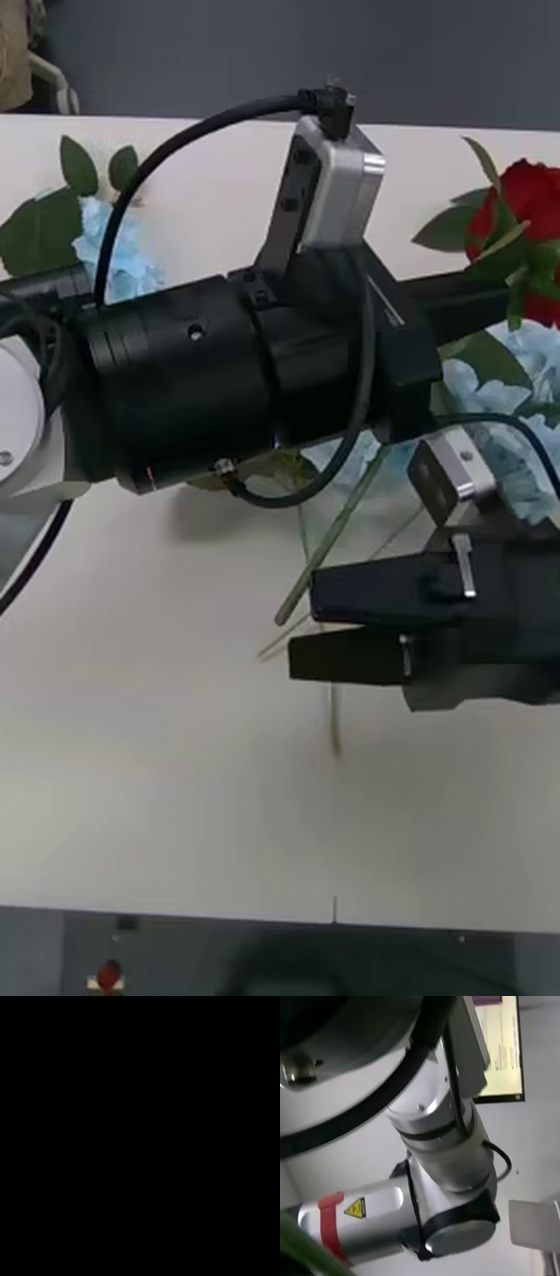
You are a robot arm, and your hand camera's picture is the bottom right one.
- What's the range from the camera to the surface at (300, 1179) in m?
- About 3.19 metres.
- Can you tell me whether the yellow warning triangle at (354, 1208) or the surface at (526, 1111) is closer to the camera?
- The yellow warning triangle at (354, 1208) is closest.
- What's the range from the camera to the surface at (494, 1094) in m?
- I'd say 1.88 metres.
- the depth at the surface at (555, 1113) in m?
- About 2.43 metres.
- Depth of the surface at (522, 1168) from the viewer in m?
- It's 2.77 metres away.
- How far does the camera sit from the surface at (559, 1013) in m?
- Around 2.03 metres.
